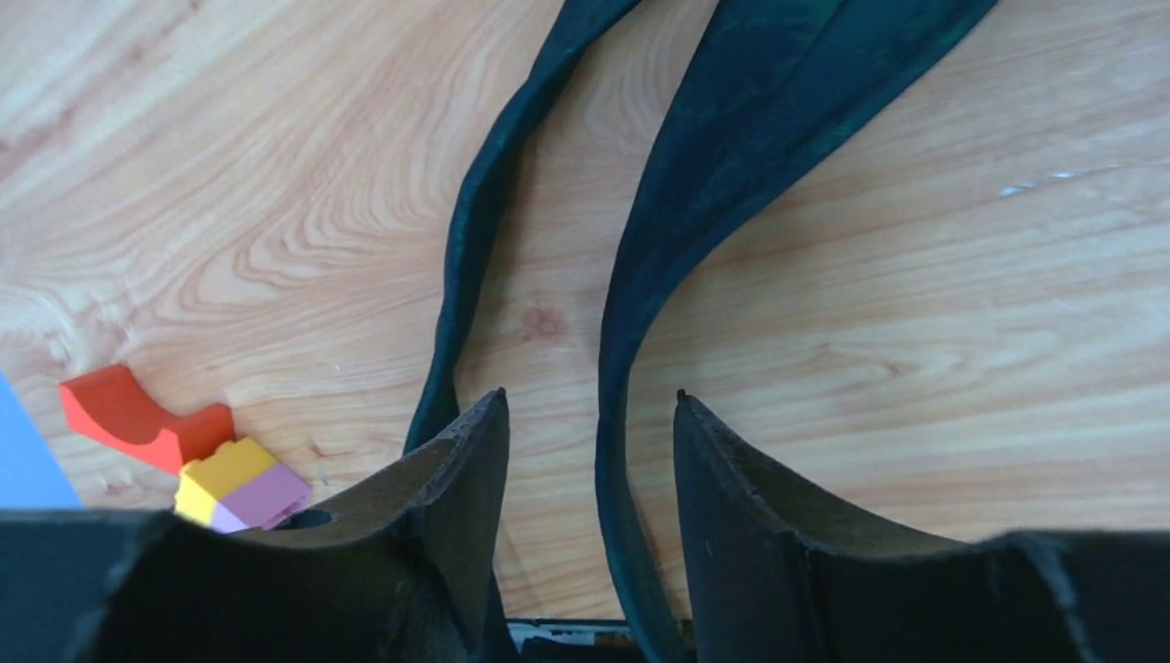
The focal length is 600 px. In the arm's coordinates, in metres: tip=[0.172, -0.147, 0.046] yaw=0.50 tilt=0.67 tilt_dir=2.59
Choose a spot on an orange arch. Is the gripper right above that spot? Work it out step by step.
Orange arch: pixel (115, 415)
Where the gripper would land: (620, 373)
Offset right in the image ~ -0.243 m
Offset up in the image ~ -0.059 m
Image right, in the arm's axes = (cos(yaw), sin(yaw)) = (cos(0.50), sin(0.50)) = (0.878, 0.479)
Image up, in the arm's axes = (-sin(yaw), cos(yaw)) = (-0.479, 0.878)
Move = offset right * image right + offset up * image up = -0.243 * (0.878, 0.479) + (-0.059) * (-0.479, 0.878) = (-0.185, -0.168) m
Target = tip + move = (0.172, -0.147) + (-0.185, -0.168) = (-0.013, -0.315) m
Distance to move = sqrt((-0.185)**2 + (-0.168)**2) = 0.250 m
Lined up (within 0.02 m)? 0.250 >= 0.02, so no
